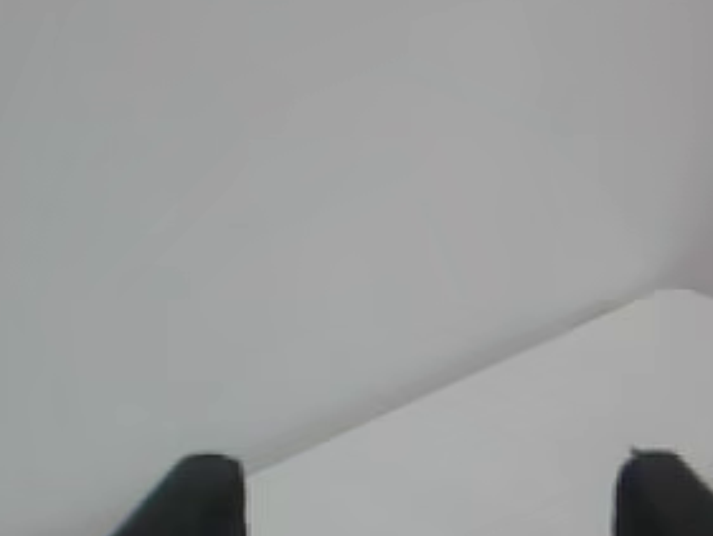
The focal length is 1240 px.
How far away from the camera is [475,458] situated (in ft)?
2.38

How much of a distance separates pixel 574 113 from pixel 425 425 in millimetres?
219

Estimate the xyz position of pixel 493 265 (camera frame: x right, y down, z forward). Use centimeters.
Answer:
(8.8, -0.2, 79.3)

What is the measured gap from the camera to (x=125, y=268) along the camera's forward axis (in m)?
0.58

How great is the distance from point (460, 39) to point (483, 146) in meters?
0.08

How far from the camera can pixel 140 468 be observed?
64.5cm

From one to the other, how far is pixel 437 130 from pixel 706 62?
0.907ft

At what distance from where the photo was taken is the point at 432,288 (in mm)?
758

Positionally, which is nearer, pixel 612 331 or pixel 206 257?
pixel 206 257

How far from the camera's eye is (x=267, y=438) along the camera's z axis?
0.70 meters

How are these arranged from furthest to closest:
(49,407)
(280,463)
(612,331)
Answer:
(612,331), (280,463), (49,407)

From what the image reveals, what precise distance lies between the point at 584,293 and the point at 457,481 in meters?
0.24

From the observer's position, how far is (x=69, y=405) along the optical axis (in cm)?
59.4

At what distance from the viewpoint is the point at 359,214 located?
2.232ft

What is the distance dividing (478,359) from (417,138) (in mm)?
196

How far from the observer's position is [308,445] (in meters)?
0.74

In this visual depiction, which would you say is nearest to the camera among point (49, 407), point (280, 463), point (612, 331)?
point (49, 407)

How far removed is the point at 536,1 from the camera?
2.332 feet

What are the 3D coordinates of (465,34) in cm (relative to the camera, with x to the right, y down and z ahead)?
(6.0, -12.8, 67.9)

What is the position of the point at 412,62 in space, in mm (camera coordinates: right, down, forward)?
(30, -110, 659)

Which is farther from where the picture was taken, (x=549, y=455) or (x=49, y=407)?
(x=549, y=455)

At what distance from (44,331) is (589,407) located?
0.37 m
